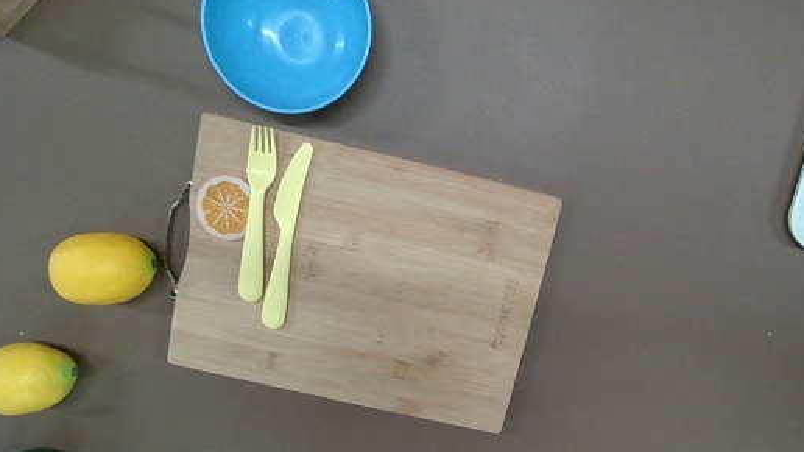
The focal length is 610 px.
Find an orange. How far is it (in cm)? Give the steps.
Pixel: (223, 195)
Opposite edges: (219, 237), (225, 175)
Size in pixels = √((225 - 219)² + (237 - 175)²) = 62 px
Physical size ≈ 5.6 cm
Depth = focal length × physical size / size in pixels = 610 × 5.6 / 62 = 55.1 cm
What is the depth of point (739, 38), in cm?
53.9
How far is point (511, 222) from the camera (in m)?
0.56
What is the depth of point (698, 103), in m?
0.55
